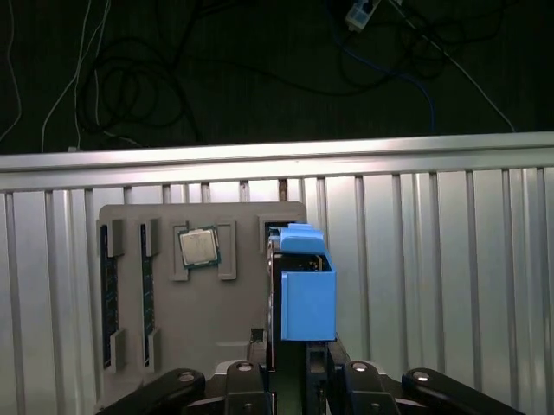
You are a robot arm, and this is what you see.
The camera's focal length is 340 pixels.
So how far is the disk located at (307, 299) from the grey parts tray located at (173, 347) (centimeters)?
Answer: About 27.4 cm
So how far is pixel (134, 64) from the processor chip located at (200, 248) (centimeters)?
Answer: About 109.7 cm
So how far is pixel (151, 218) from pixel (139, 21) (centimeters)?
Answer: About 114.5 cm
